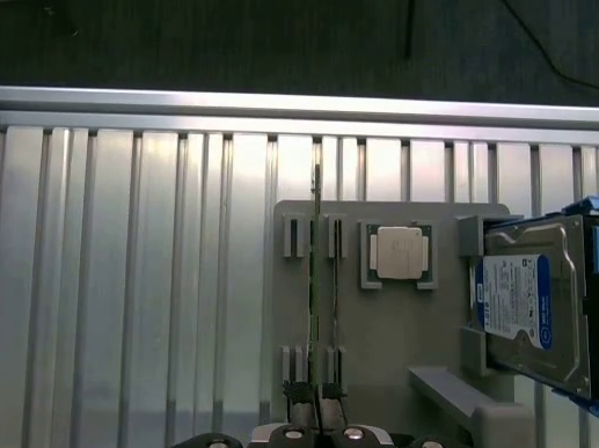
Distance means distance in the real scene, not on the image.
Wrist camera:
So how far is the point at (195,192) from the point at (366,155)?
15.6 cm
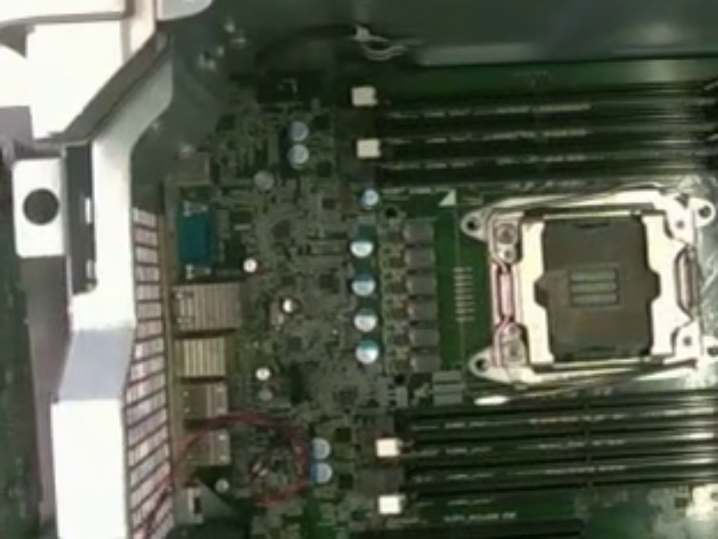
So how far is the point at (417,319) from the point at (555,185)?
7.7 cm
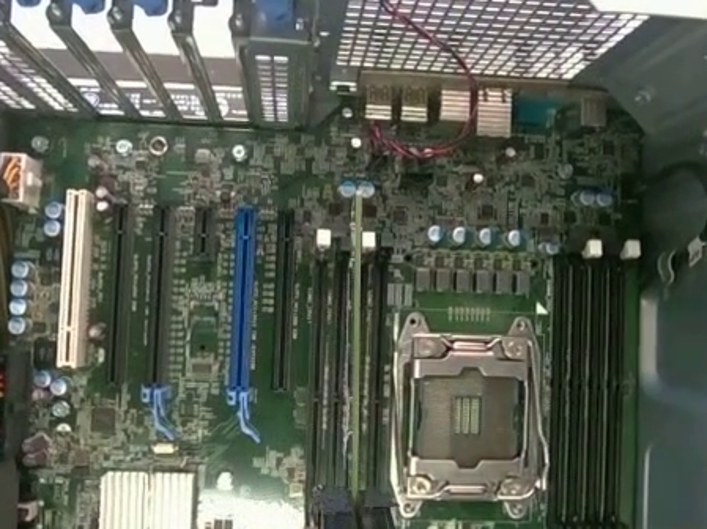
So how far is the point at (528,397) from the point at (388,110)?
16.1 cm
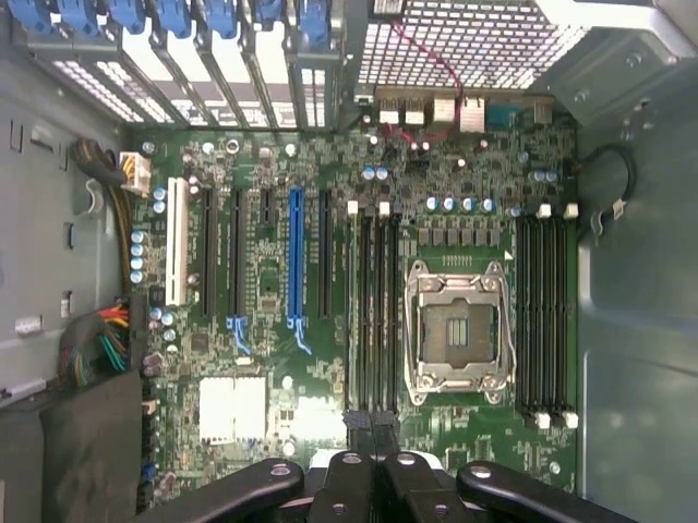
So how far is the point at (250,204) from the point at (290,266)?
5.3 cm
